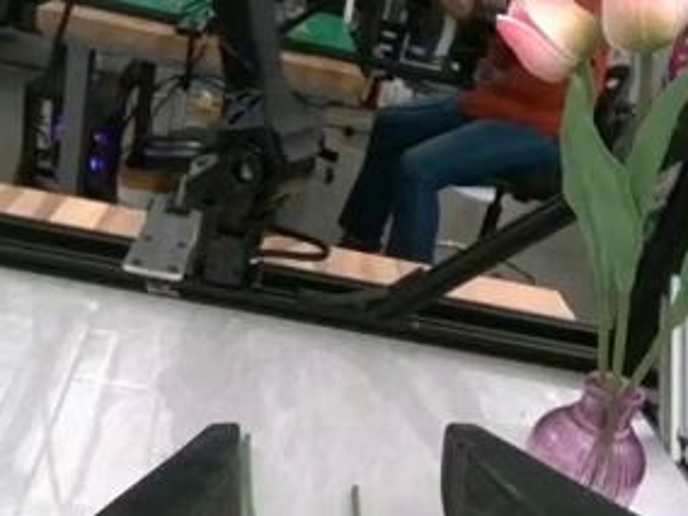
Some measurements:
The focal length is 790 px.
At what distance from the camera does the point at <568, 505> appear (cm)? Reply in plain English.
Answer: The range from the camera to the point at <568, 505> is 7.9 cm.
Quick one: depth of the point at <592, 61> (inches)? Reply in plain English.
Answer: In camera coordinates, the point at <592, 61> has a depth of 15.0 in.
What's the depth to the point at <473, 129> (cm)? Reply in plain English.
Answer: Measured from the camera, the point at <473, 129> is 218.2 cm away.
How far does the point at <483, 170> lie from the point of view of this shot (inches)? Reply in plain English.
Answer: The point at <483, 170> is at a depth of 86.0 in.
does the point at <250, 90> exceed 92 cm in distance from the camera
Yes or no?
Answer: No
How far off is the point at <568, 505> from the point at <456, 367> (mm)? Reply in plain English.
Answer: The straight-line distance between the point at <456, 367> and the point at <568, 505> is 584 mm.
